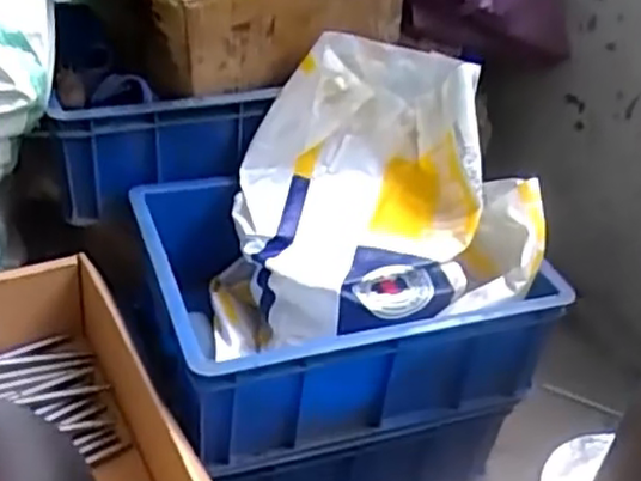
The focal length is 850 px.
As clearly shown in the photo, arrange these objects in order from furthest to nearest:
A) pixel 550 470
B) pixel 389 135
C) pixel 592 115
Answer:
1. pixel 592 115
2. pixel 389 135
3. pixel 550 470

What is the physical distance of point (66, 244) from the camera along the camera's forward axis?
104.3 centimetres

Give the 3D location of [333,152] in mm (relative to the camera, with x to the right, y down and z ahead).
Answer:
(14, -100, 971)

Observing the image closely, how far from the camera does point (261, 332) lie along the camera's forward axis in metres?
0.925

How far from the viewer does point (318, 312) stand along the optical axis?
85.9cm

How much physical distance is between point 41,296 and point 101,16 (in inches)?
12.38

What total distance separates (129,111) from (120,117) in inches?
0.53

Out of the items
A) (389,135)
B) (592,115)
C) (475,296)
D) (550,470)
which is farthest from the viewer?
(592,115)

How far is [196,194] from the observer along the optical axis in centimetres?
93.2

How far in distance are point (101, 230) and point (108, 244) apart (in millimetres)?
19

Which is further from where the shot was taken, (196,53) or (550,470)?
(196,53)

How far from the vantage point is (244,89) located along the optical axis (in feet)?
2.990

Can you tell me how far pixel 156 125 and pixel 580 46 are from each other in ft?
2.098

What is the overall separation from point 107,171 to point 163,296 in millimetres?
206

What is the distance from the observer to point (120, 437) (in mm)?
833

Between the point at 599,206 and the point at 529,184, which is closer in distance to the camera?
the point at 529,184

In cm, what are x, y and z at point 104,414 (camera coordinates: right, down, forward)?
(-22.3, 17.9, 87.6)

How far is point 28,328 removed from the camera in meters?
0.960

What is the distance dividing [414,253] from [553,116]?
1.612 feet

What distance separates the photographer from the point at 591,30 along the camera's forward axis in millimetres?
1183

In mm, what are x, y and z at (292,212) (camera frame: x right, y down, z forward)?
(-30, -30, 908)

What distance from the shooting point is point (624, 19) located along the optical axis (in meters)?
1.150

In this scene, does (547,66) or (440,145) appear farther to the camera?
(547,66)
